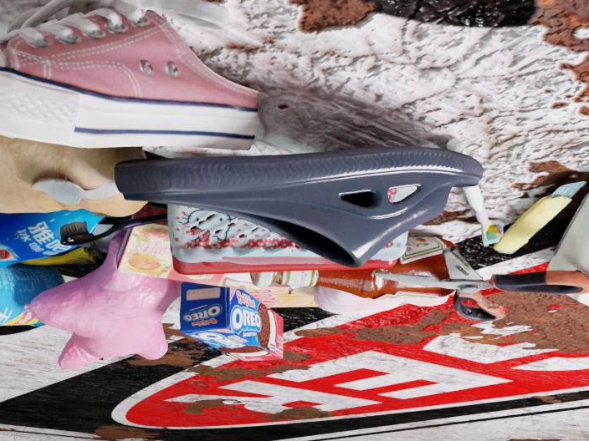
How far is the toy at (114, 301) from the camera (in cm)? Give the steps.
Edge pixels: (63, 369), (179, 282)
Real size parallel to the image plane: about 15.4 cm
Size in the image = sqrt((179 - 63)^2 + (369 - 282)^2) = 145 px
Focal length: about 770 px
Distance = focal length * real size / size in the image = 770 * 15.4 / 145 = 81.8 cm
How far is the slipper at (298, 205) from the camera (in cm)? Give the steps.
Edge pixels: (117, 189), (482, 171)
Real size parallel to the image plane: about 25.5 cm
Size in the image = sqrt((482 - 117)^2 + (189 - 171)^2) = 365 px
Distance = focal length * real size / size in the image = 770 * 25.5 / 365 = 53.8 cm
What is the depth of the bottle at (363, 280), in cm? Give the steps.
Edge pixels: (249, 275), (448, 271)
Real size parallel to the image plane: about 19.3 cm
Size in the image = sqrt((448 - 249)^2 + (275 - 271)^2) = 199 px
Distance = focal length * real size / size in the image = 770 * 19.3 / 199 = 74.7 cm
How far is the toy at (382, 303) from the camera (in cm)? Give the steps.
Edge pixels: (313, 293), (444, 303)
Real size parallel to the image plane: about 14.4 cm
Size in the image = sqrt((444 - 313)^2 + (303 - 293)^2) = 131 px
Distance = focal length * real size / size in the image = 770 * 14.4 / 131 = 84.6 cm
